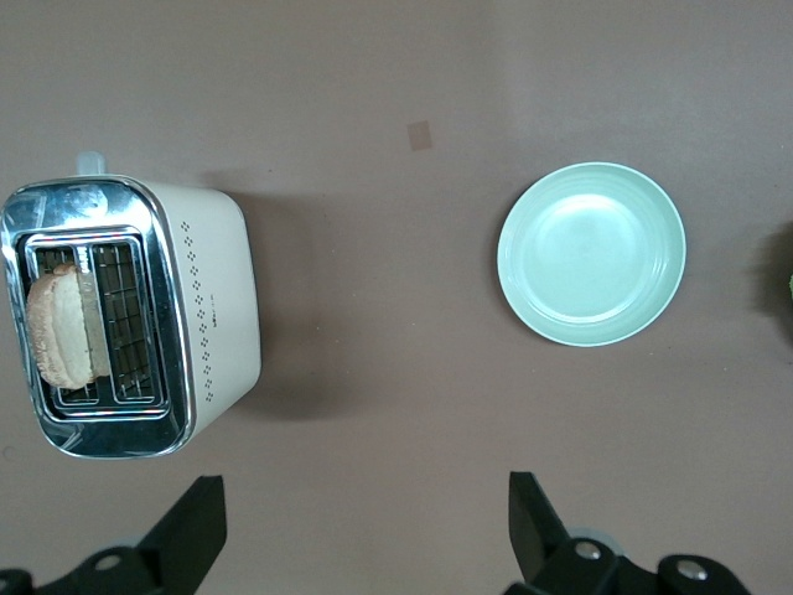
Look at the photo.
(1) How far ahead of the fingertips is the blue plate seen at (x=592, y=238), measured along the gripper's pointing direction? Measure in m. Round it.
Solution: about 0.38 m
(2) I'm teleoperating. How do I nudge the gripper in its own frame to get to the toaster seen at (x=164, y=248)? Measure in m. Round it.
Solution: 0.18 m to the left; 0.09 m up; 0.24 m forward
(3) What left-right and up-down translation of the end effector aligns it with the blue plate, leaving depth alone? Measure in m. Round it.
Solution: 0.22 m to the right; 0.10 m up
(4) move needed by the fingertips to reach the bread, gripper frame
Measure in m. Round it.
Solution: 0.26 m to the left; 0.03 m up; 0.22 m forward
